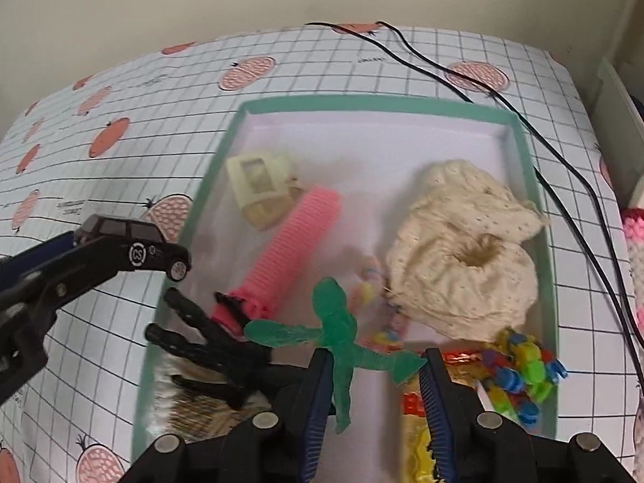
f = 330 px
- Viewed from the camera, which direction does the cream cloth scrunchie at (461, 273) move if it trades places with the black car at (145, 248): right or left?
- left
- If this photo were mirrored horizontally, which would appear on the left, the cream cloth scrunchie at (461, 273) or the black car at (145, 248)?
- the cream cloth scrunchie
